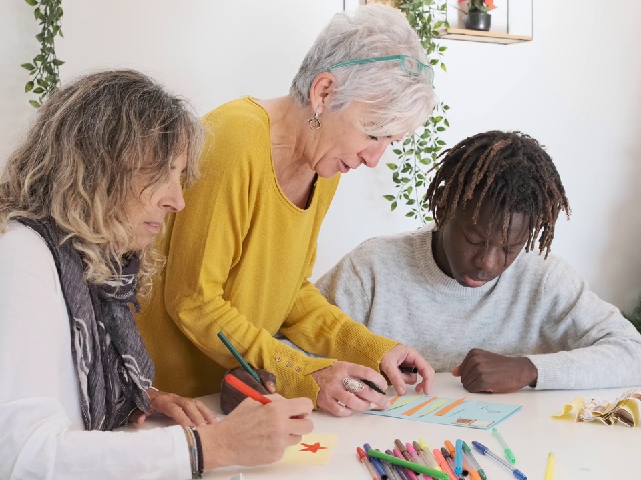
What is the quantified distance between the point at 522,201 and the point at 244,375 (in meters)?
0.71

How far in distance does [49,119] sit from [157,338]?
546 millimetres

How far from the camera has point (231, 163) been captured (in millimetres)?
1353

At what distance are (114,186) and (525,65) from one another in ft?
7.74

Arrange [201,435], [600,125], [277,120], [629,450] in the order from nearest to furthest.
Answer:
[201,435]
[629,450]
[277,120]
[600,125]

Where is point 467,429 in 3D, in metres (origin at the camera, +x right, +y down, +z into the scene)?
(0.24, 0.32, 1.28)

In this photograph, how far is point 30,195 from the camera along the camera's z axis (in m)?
1.10

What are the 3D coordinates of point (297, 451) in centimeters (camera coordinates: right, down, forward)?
(-3, 32, 116)

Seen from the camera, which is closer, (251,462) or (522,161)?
(251,462)

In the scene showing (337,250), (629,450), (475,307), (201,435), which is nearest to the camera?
(201,435)

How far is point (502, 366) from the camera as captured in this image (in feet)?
4.98

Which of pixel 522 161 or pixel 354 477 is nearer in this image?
pixel 354 477

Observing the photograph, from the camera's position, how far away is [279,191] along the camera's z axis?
143 centimetres

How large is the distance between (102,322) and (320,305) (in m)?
0.59

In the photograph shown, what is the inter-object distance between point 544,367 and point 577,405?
0.15 metres

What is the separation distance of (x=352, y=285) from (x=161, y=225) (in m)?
0.64

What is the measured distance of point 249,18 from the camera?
249 centimetres

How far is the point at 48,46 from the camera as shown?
2125mm

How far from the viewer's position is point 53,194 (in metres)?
1.07

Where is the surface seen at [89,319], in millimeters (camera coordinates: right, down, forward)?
(-335, 116, 1103)

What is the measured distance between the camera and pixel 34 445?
0.91 metres

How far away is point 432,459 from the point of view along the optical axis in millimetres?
1109
